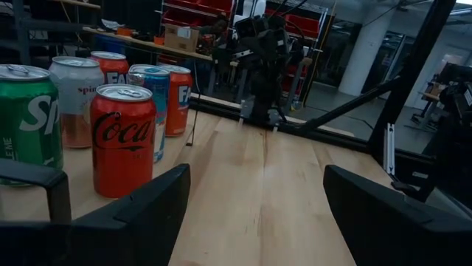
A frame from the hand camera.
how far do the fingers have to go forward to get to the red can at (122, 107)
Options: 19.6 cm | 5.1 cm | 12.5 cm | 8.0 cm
12.5 cm
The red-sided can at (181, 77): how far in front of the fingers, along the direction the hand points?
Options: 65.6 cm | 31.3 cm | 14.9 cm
31.3 cm
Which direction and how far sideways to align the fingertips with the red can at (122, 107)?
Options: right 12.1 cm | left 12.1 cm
left 12.1 cm
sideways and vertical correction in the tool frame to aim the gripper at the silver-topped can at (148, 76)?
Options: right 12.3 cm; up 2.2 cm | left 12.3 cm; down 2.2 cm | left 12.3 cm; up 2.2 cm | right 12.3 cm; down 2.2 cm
left 12.3 cm; up 2.2 cm
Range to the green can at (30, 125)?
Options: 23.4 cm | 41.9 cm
23.4 cm
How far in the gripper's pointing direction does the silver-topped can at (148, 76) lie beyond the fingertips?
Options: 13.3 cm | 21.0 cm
21.0 cm
